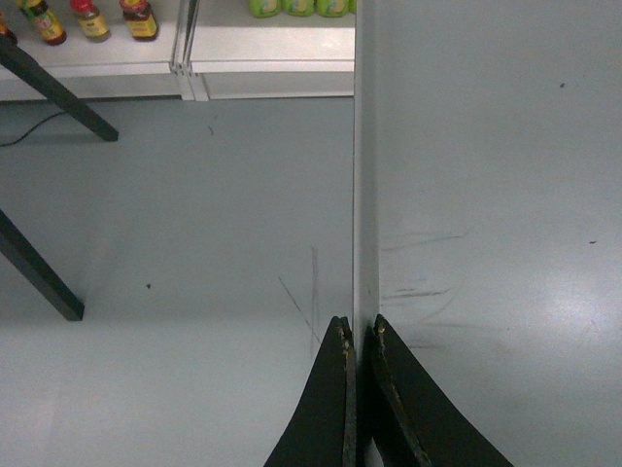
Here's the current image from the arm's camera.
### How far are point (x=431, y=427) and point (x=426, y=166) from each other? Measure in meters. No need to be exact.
It comes to 0.08 meters.

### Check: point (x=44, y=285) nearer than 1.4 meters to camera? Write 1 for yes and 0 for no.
1

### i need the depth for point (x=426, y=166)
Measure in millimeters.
127 millimeters from the camera.

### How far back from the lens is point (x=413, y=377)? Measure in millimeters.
It's 75 millimeters away.

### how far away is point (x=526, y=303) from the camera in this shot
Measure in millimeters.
110 millimeters or so.

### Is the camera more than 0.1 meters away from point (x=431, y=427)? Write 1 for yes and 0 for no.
0

